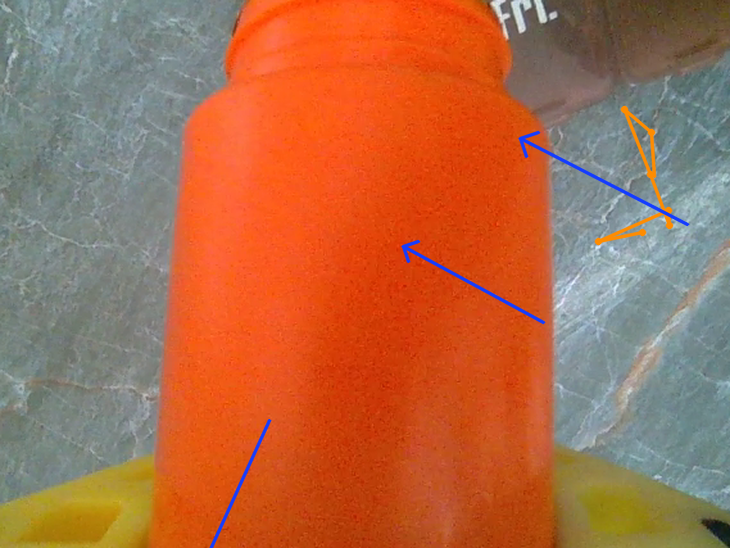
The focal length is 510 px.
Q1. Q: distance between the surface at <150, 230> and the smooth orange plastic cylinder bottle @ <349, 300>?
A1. Straight line: 9.0 centimetres.

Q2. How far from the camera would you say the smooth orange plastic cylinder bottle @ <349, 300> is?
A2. Its depth is about 5.5 centimetres.

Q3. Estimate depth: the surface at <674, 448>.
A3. About 14.7 centimetres.

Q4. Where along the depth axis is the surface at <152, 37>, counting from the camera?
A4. It's about 11.3 centimetres away.

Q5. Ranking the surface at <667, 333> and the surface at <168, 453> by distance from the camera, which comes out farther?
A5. The surface at <667, 333> is the more distant one.

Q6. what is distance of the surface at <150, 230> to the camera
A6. Roughly 12.6 centimetres from the viewpoint.

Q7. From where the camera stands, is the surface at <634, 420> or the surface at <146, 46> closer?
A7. The surface at <146, 46>.

